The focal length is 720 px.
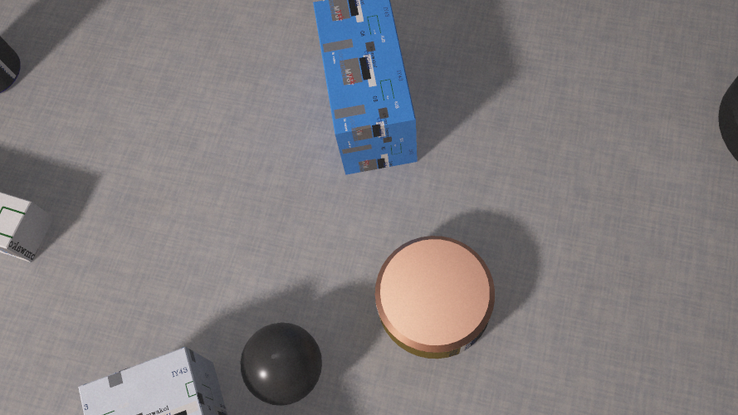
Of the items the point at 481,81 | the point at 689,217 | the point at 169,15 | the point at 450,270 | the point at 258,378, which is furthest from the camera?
the point at 169,15

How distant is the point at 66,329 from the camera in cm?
55.1

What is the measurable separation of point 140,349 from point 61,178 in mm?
168

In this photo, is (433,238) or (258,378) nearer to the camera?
(258,378)

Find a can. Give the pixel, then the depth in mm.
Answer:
(434, 296), 503 mm

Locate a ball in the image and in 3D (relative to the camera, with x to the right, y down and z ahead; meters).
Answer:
(281, 363), at (-0.058, 0.103, 0.473)

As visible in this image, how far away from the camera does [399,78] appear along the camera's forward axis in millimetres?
525

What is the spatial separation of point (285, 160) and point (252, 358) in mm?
178

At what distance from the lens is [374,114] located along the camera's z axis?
51.6 centimetres

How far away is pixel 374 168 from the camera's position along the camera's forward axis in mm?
577

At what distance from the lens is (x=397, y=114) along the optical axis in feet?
1.69

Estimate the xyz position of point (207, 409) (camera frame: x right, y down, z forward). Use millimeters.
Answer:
(-106, 132, 468)

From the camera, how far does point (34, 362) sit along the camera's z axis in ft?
1.78

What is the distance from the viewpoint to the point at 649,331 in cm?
51.8

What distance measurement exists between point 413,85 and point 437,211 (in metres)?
0.12

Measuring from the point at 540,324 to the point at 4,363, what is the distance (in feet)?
1.33

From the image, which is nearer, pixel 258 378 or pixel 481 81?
pixel 258 378

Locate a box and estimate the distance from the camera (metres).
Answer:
[366, 84], 0.525 metres

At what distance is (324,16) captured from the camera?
55.0 centimetres

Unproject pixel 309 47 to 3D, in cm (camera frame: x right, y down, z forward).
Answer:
(-5.2, -14.0, 62.8)
